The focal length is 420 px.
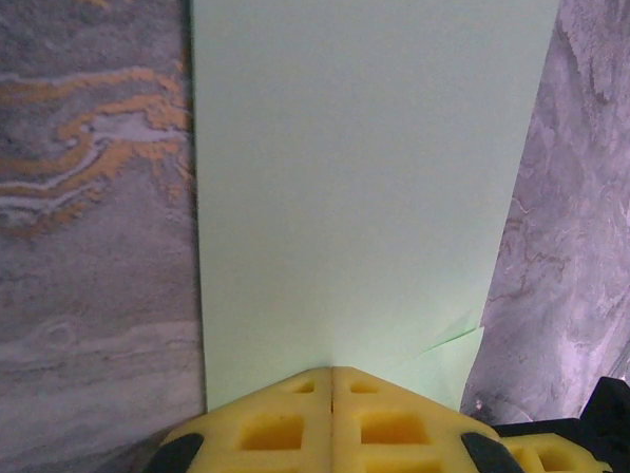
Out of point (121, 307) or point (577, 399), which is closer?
point (121, 307)

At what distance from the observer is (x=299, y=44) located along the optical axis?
0.212ft

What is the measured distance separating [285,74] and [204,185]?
0.85 inches

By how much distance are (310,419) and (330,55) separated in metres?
0.06

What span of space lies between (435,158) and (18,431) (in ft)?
0.30

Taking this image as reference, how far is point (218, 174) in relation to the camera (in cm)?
6.2

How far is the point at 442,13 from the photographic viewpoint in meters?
0.09

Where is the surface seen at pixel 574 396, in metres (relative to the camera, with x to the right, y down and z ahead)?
(0.212, 0.130, 0.330)

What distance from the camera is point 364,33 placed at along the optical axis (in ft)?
0.24

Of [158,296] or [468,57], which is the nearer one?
[158,296]

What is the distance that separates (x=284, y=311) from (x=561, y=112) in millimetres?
133

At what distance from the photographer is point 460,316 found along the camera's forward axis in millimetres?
133

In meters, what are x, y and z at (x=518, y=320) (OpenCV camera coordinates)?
(0.089, 0.037, 0.178)

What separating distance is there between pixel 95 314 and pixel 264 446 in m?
0.04

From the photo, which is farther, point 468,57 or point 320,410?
point 468,57

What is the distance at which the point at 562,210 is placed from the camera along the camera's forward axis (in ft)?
0.59

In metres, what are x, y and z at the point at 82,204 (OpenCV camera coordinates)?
(-0.028, -0.004, 0.050)

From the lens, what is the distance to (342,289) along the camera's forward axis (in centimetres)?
8.8

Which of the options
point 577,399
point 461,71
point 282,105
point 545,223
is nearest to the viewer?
point 282,105

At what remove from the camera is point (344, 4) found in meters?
0.07

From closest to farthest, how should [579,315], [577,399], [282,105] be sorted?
[282,105] < [579,315] < [577,399]

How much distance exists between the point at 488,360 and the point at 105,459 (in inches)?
5.72

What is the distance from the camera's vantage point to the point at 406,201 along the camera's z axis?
0.10 metres
